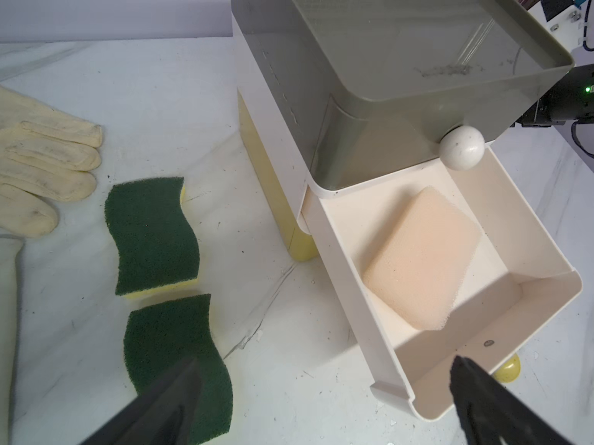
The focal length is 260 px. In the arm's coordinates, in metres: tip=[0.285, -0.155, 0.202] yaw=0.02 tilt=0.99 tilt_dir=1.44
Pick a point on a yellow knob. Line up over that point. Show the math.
Yellow knob: at (507, 374)
Going straight down, the gripper lands at: (285, 375)
Error right in the picture ~ 0.165 m
Error up in the picture ~ 0.001 m
Picture right, in the arm's axes = (cos(yaw), sin(yaw)) = (cos(0.02), sin(0.02)) = (1.000, 0.020)
Picture up, in the arm's axes = (-sin(yaw), cos(yaw)) = (-0.020, 1.000)
Move = error right * picture right + error up * picture up = 0.165 * (1.000, 0.020) + 0.001 * (-0.020, 1.000) = (0.165, 0.004) m
Target = tip + move = (0.285, -0.155) + (0.165, 0.004) = (0.450, -0.151) m
Distance to move = sqrt(0.165**2 + 0.004**2) = 0.165 m
Lined up to begin with (within 0.02 m)? 0.165 >= 0.02, so no
